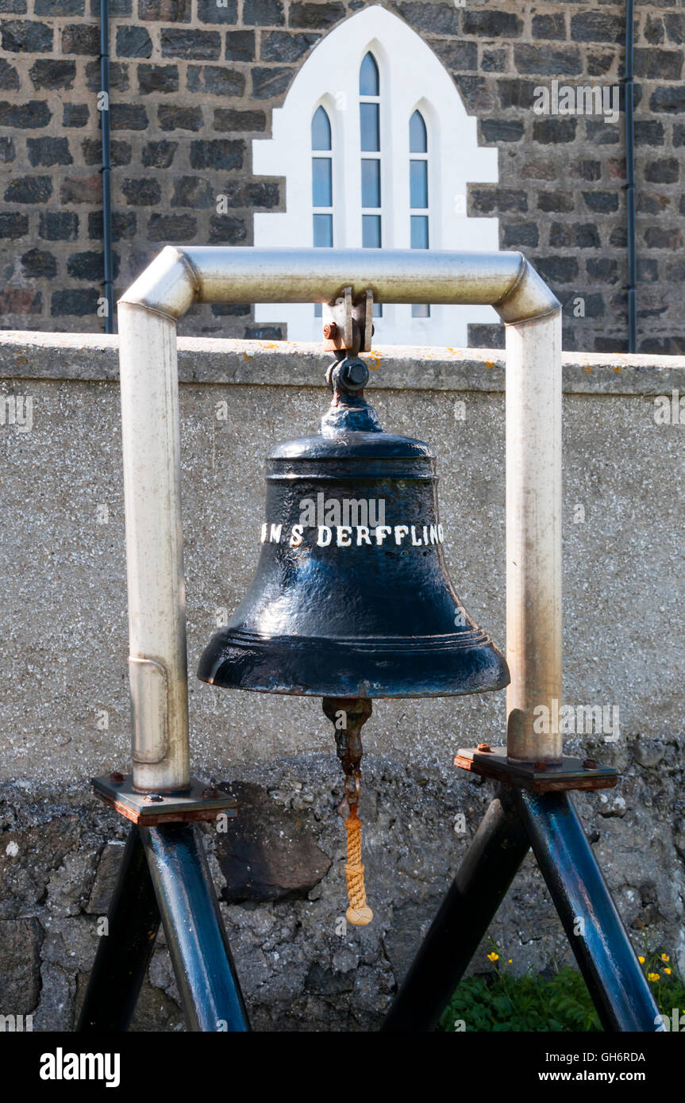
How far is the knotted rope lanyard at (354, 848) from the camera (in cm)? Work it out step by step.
Edges: (356, 773), (360, 925)
Real span ≈ 29.5 cm
Apparent span = √((360 - 356)² + (925 - 773)²) = 152 px
Focal length ≈ 1060 px
Distance from the camera = focal length × real span / apparent span = 1060 × 29.5 / 152 = 205.7 cm
